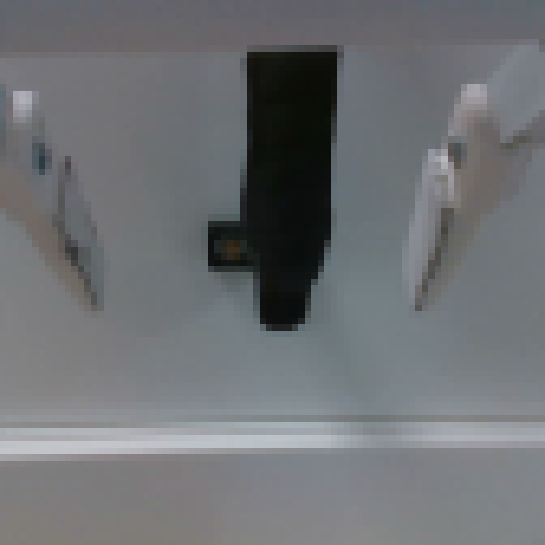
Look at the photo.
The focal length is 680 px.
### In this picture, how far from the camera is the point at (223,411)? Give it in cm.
33.9

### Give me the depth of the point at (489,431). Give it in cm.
34.7

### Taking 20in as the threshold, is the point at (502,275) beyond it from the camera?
nope

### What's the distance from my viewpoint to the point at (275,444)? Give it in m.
0.337

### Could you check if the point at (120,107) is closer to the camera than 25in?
yep

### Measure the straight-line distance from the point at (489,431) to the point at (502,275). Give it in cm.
8.5

